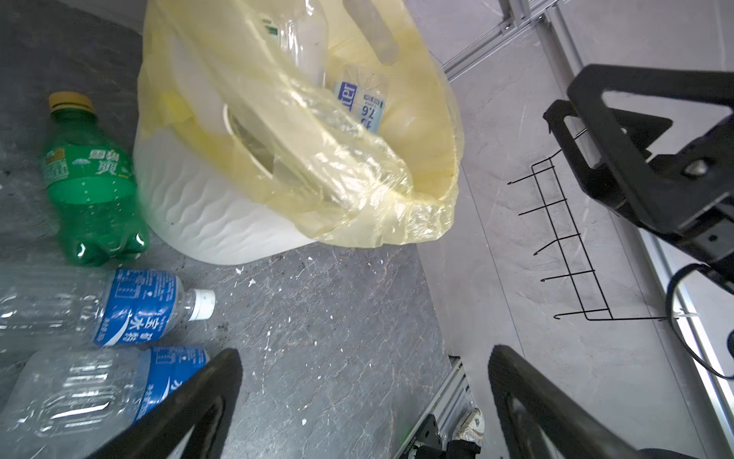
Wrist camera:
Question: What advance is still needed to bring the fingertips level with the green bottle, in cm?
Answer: 16.3 cm

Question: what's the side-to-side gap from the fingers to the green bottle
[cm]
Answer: left: 24.9 cm

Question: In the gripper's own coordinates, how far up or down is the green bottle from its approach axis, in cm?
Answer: up: 1.2 cm

